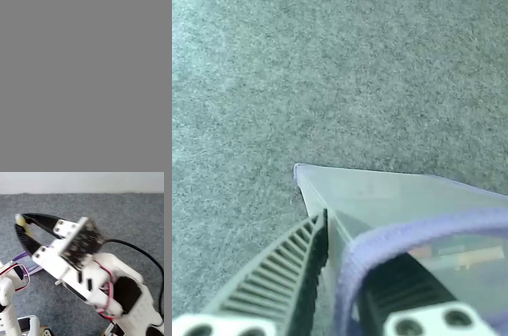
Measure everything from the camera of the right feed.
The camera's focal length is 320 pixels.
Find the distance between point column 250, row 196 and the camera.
About 27.1 centimetres.
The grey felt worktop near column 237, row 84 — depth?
About 29.1 centimetres.
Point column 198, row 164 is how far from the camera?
About 26.9 centimetres.
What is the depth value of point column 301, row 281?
About 9.6 centimetres.
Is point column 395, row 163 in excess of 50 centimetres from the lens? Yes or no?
No.
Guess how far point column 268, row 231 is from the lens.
About 26.7 centimetres.
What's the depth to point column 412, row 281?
About 9.2 centimetres.
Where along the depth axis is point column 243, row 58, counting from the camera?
About 29.8 centimetres.
